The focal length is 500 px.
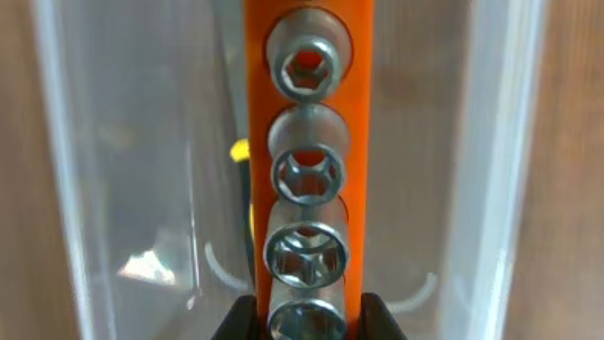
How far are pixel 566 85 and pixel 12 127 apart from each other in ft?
1.15

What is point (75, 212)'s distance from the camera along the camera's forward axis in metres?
0.35

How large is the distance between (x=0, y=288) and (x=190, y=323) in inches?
6.48

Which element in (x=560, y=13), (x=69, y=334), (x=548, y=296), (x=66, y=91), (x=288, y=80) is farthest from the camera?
(x=69, y=334)

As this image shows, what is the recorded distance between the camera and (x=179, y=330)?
0.36 meters

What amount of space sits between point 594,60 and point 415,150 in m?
0.10

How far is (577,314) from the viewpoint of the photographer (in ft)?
0.93

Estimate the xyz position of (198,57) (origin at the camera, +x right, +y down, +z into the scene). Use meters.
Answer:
(-0.061, -0.067, 0.292)

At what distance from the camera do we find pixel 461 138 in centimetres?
26.8

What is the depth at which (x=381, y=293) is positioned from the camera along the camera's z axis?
31.0 centimetres

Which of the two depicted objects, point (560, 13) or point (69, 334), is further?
point (69, 334)

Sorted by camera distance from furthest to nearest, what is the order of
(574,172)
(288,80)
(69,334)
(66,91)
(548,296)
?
(69,334)
(66,91)
(548,296)
(574,172)
(288,80)

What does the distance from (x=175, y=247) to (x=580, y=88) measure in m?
0.26

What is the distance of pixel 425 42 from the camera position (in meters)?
0.26

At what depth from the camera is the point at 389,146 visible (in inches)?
11.00

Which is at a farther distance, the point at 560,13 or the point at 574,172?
the point at 574,172

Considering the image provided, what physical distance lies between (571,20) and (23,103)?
337 millimetres

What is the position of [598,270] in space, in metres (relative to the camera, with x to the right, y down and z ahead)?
(0.164, 0.055, 0.271)

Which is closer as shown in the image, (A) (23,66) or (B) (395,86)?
(B) (395,86)

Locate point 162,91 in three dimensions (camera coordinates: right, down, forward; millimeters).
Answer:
(-85, -49, 306)

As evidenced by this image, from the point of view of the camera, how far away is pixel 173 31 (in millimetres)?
291

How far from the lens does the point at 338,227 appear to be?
6.8cm

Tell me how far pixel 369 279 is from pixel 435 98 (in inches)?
4.67
